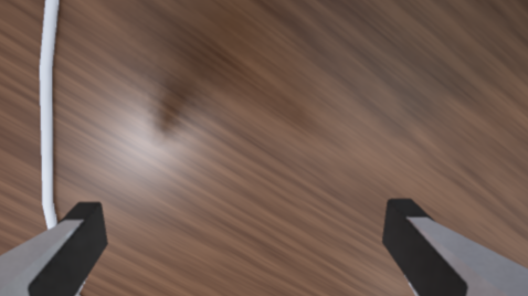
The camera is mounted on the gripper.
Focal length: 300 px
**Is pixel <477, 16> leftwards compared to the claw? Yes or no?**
No

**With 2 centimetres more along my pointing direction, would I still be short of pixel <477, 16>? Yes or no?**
Yes

